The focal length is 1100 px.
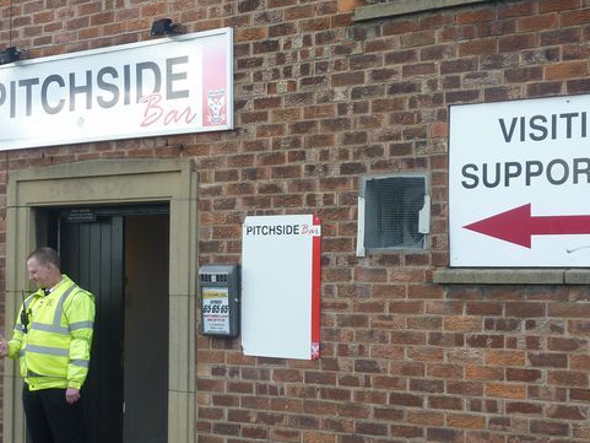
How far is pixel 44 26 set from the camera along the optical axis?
364 inches

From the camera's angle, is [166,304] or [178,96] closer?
[178,96]

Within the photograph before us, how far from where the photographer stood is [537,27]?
6.74 m

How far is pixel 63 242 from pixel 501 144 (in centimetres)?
424

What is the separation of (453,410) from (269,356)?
149 centimetres

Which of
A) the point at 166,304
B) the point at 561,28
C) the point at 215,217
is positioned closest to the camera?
the point at 561,28

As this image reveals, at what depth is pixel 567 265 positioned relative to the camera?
6541 millimetres

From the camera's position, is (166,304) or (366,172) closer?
(366,172)

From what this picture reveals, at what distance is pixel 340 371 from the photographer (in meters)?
7.43

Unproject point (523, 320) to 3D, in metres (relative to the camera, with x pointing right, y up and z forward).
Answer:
(1.38, -0.60, 6.65)

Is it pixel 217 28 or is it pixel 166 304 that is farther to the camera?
pixel 166 304

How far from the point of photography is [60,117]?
9103 mm

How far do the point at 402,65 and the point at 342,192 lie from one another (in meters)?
0.93

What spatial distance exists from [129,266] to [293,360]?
3500mm

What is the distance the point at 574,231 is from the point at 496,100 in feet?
3.18

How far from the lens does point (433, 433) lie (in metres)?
6.98

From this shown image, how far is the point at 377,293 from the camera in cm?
729

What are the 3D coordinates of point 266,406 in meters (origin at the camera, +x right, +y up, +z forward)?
(-0.20, -1.32, 7.79)

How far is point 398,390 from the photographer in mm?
7148

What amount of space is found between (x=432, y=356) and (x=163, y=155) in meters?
2.75

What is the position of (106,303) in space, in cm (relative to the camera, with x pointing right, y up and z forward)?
(-158, -69, 923)

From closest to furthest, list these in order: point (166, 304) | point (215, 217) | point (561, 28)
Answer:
point (561, 28), point (215, 217), point (166, 304)

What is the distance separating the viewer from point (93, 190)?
29.1 feet
